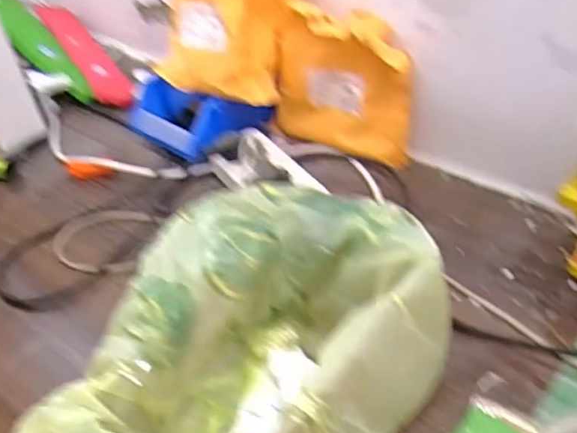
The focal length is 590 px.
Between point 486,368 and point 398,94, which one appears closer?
point 486,368

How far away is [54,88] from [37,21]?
21.1 centimetres

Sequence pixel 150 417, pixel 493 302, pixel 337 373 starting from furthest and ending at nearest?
pixel 493 302
pixel 150 417
pixel 337 373

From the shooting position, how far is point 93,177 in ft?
2.41

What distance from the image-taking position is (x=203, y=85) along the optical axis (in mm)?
699

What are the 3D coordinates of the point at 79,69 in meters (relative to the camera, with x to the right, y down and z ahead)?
(-0.319, -0.225, 0.908)

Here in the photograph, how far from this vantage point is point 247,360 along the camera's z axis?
0.48 metres

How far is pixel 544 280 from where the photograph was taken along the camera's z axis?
0.55 m

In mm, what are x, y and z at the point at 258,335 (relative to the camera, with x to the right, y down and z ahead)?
(-24, 99, 487)

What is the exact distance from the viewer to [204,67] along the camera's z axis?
2.283 feet

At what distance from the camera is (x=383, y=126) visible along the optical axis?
0.69 meters

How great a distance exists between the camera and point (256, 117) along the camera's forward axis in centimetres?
77.1

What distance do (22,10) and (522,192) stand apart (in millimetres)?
845

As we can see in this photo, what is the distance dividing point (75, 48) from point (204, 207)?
23.73 inches

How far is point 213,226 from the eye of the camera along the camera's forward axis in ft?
1.50

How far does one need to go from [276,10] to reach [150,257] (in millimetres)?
369

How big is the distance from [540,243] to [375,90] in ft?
0.77

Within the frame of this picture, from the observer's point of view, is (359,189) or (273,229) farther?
(359,189)

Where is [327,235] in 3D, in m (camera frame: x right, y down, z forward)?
(0.030, 0.015, 0.458)

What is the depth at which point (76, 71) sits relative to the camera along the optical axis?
903 millimetres

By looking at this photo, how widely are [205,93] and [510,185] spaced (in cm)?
36.1

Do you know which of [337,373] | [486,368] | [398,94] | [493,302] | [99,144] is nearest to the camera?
[337,373]

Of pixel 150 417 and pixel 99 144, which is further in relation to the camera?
pixel 99 144
